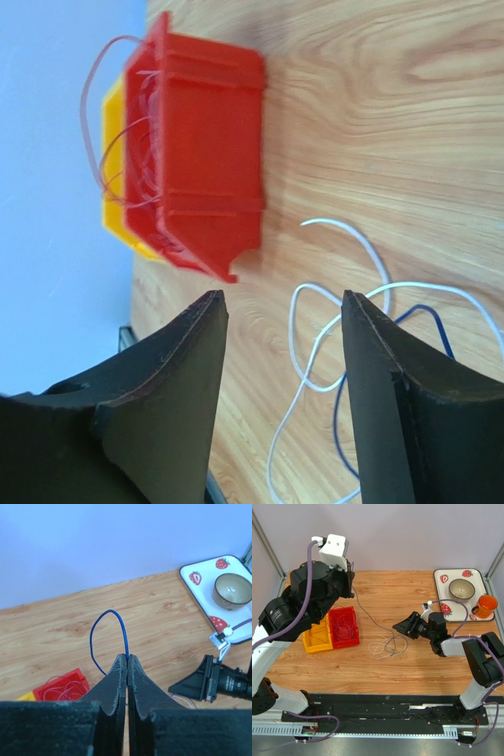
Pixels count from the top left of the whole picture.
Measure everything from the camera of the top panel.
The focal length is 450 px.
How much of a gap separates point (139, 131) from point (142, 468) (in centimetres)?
36.4

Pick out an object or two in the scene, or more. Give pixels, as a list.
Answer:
- blue strand [442, 333]

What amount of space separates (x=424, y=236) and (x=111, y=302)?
27.46 inches

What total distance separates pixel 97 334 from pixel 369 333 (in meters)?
0.785

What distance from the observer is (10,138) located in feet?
2.241

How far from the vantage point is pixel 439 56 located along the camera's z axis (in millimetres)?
191

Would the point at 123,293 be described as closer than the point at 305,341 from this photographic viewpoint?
No

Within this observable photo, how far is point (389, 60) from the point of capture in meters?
0.219

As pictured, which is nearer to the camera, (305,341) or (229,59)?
(305,341)

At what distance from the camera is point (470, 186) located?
0.581 ft

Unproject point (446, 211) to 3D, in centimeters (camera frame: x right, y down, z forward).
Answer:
(8.4, -1.7, 18.9)

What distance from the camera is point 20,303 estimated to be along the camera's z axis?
75.1cm

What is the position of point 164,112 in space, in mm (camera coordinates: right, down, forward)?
(-57, -91, 299)

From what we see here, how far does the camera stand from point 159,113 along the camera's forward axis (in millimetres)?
302

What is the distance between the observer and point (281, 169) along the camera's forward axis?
31.6cm

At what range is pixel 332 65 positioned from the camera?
0.854 ft

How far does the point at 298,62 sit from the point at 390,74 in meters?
0.092

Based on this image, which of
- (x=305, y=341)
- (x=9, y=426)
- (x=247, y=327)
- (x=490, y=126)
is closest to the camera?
(x=9, y=426)
